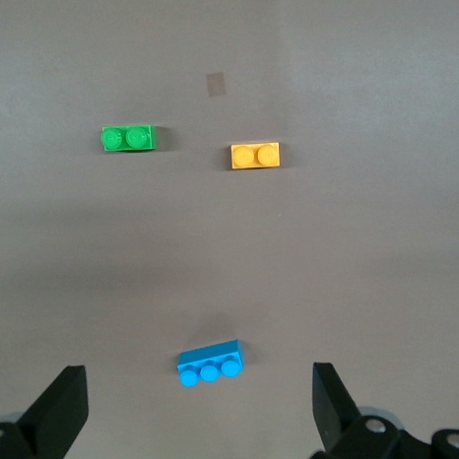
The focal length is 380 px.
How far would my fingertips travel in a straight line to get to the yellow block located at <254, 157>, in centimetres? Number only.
38
